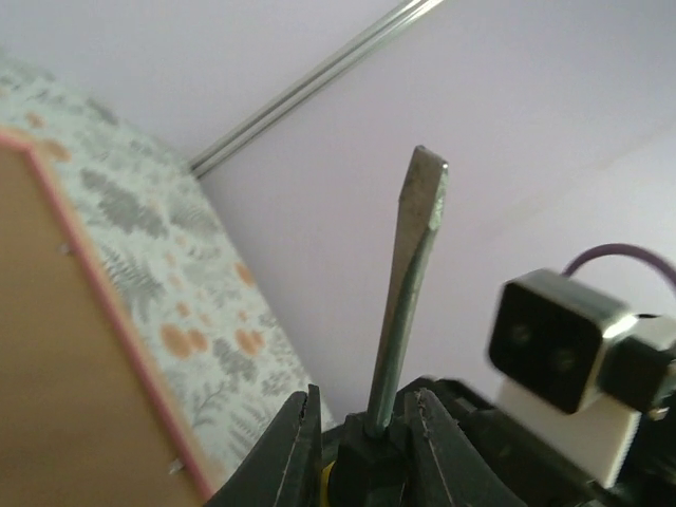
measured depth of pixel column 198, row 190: 32 inches
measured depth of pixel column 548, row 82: 29 inches
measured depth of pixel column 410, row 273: 3 inches
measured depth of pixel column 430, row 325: 29 inches
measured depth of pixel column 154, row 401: 14 inches
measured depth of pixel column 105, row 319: 15 inches
